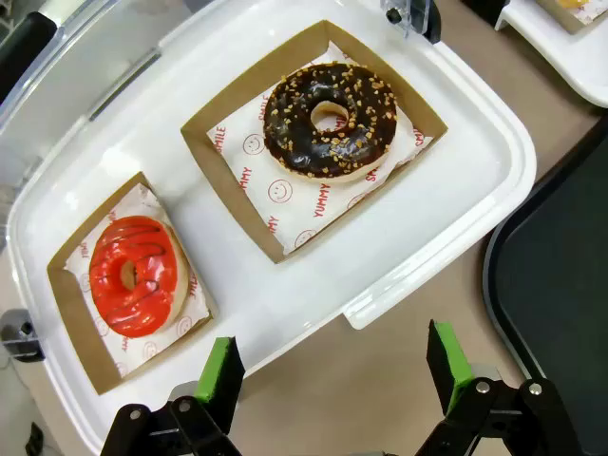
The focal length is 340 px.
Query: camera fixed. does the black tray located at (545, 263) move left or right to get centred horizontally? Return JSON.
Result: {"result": "left"}
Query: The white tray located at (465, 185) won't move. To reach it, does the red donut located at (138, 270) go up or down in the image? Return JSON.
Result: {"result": "up"}
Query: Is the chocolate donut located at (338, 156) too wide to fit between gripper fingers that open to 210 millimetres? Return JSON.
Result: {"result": false}
